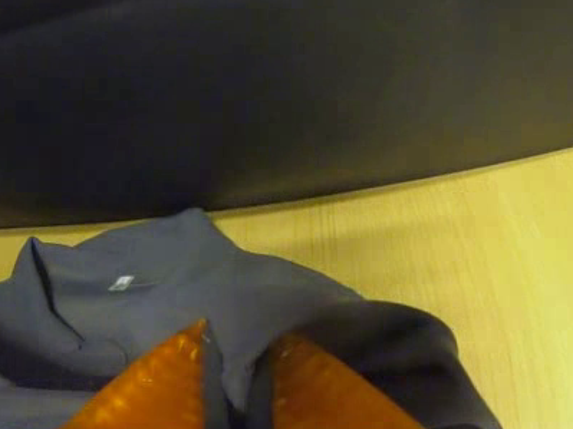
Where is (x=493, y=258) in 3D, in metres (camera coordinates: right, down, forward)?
(0.145, 0.041, 0.302)

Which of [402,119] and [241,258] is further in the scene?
[241,258]

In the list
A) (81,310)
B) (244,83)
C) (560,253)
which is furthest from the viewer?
(81,310)

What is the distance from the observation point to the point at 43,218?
1.209 ft

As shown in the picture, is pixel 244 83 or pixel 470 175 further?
pixel 470 175

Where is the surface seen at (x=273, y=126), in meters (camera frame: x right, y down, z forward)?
(-0.007, -0.056, 0.258)

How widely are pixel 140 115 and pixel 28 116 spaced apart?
0.214ft

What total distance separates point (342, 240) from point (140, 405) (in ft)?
0.850

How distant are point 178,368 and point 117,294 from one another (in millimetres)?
239

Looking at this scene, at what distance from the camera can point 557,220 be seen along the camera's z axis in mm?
303

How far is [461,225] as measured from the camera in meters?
0.327

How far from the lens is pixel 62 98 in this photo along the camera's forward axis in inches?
8.20

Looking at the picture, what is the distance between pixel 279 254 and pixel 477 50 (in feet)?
0.703

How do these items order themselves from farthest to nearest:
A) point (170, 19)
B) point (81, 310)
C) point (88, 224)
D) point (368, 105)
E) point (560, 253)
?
point (88, 224)
point (81, 310)
point (560, 253)
point (368, 105)
point (170, 19)

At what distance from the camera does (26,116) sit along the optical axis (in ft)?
0.720

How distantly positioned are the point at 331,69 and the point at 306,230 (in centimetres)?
17.3

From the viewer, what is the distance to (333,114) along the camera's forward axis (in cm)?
25.0

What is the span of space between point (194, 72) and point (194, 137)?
6.1cm

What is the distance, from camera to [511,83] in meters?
0.239

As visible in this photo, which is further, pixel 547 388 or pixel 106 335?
pixel 106 335

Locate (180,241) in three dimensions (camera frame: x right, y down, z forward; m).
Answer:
(-0.081, 0.026, 0.351)

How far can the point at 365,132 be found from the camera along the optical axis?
274 millimetres

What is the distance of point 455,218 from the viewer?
334 mm
